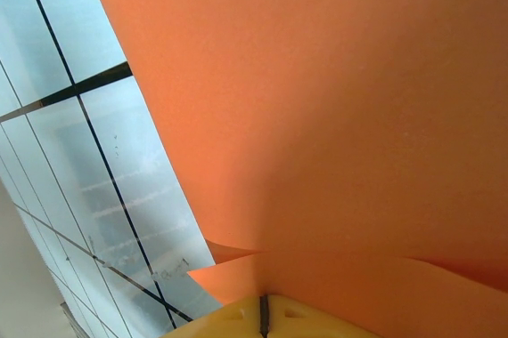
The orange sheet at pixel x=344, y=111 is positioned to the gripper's right.
